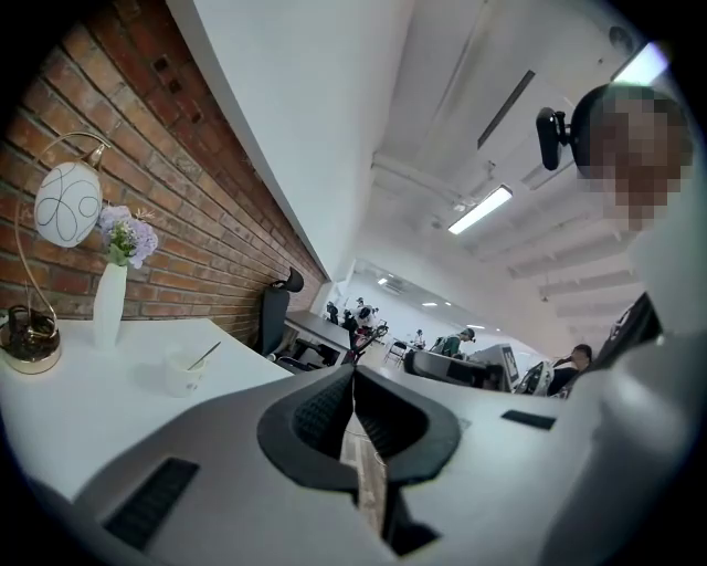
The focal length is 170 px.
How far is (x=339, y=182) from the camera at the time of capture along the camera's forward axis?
122.3cm

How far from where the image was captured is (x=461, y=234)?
315.4 cm

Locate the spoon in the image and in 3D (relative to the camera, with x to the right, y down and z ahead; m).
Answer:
(206, 354), at (-0.519, 0.250, 0.445)

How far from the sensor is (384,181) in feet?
8.216

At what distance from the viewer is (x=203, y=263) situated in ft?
1.811

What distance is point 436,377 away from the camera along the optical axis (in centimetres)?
15.3

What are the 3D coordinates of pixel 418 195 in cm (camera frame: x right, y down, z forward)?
(104.7, -144.4, 244.9)

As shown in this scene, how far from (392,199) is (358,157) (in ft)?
5.654

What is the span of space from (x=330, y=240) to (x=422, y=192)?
173.9cm

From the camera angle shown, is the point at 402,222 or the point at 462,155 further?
the point at 402,222

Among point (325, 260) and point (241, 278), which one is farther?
point (325, 260)

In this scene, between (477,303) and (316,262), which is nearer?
(316,262)

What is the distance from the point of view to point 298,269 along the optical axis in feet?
5.468

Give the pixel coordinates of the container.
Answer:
(182, 374)

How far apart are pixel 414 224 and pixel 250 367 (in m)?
3.579

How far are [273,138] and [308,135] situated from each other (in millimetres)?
229

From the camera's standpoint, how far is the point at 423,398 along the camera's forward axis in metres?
0.064

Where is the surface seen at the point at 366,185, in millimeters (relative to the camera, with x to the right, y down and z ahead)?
(173, -1400, 2176)

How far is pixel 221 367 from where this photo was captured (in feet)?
1.446
